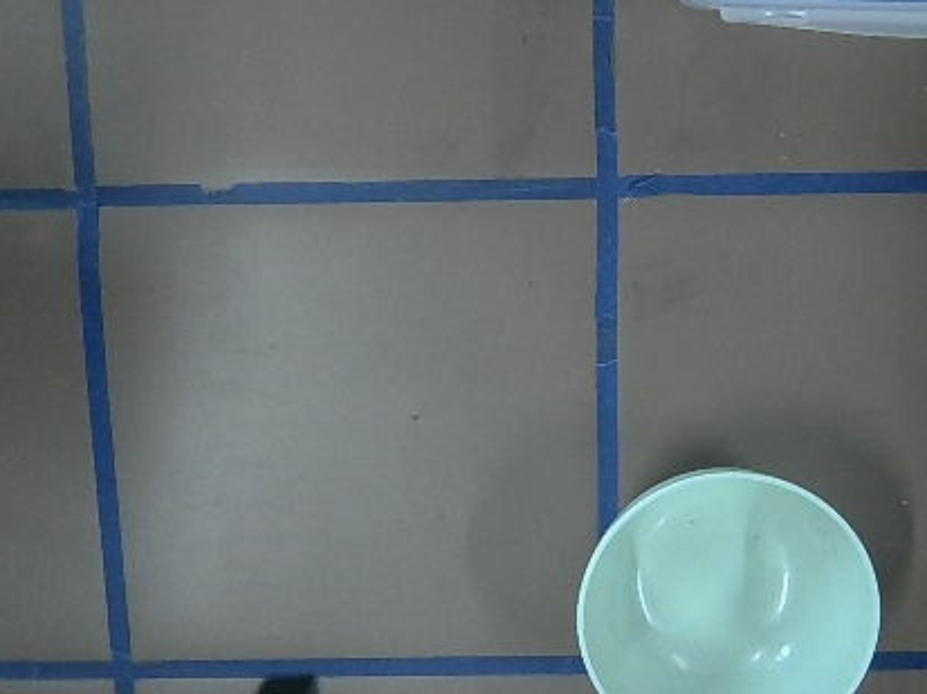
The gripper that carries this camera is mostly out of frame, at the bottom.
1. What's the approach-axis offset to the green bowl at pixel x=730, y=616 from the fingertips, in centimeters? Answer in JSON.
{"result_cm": 34.5}
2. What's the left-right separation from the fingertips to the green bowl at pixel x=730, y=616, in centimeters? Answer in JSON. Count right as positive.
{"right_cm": 7.4}
